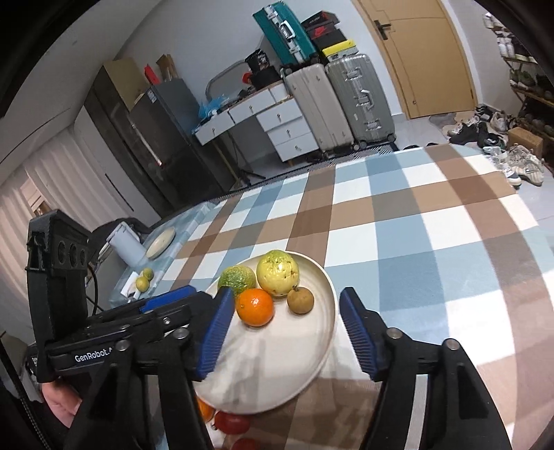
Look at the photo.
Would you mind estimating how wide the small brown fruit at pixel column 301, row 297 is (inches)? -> 1.1 inches
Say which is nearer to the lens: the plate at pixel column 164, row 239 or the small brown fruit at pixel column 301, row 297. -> the small brown fruit
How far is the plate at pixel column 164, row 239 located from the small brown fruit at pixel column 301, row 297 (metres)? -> 0.940 metres
